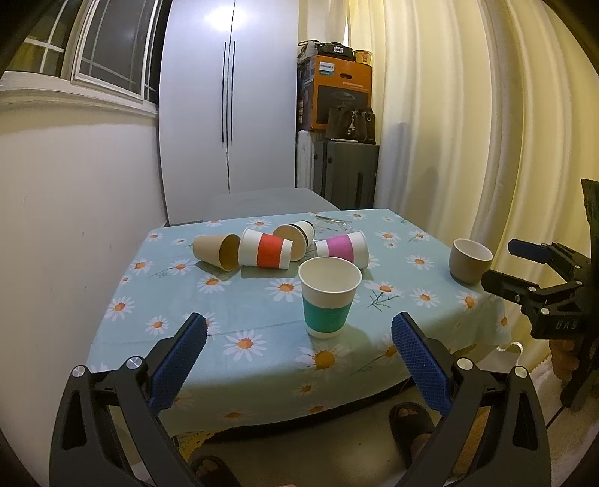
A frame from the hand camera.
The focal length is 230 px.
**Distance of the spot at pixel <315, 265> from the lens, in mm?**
293mm

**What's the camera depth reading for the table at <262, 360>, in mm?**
257mm

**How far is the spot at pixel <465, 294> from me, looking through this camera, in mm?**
362mm

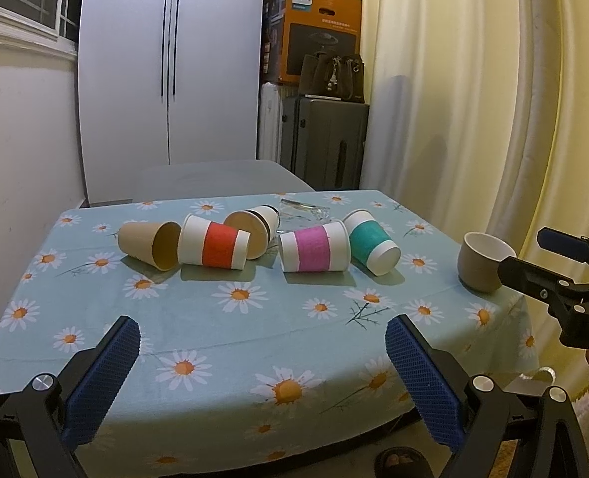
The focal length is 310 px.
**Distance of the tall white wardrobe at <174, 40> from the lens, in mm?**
1260mm

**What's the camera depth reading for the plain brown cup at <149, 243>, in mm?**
373mm

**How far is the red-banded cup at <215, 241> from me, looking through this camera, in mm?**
399mm

